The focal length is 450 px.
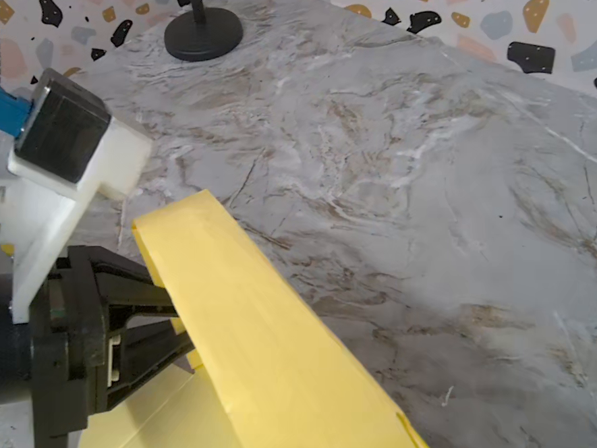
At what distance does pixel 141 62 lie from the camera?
2.114 feet

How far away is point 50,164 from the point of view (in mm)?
169

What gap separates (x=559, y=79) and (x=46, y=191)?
608mm

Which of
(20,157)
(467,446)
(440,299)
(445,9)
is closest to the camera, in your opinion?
(20,157)

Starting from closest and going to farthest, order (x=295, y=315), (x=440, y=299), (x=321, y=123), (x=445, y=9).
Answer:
(x=295, y=315)
(x=440, y=299)
(x=321, y=123)
(x=445, y=9)

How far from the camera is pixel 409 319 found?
0.382 meters

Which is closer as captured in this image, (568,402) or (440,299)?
(568,402)

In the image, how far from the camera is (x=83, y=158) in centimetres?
17.3

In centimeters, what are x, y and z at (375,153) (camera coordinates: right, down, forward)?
(8.1, -7.0, 50.8)

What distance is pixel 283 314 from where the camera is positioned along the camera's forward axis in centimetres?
14.1

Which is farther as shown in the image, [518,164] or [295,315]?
[518,164]

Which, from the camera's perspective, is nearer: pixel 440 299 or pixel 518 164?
pixel 440 299

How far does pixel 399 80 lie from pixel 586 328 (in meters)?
0.341

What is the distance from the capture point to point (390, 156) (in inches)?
19.87

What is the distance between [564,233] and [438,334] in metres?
0.160

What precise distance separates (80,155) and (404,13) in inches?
24.14

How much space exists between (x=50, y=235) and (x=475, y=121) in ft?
1.566

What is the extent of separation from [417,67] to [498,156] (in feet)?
0.558

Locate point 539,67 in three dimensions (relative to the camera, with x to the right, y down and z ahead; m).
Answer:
(0.296, -0.180, 0.601)

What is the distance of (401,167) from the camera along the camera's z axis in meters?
0.494

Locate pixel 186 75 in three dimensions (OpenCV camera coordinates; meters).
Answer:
(-0.154, -0.187, 0.619)

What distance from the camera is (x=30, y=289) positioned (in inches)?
7.07

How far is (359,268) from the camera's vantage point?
41.6 centimetres
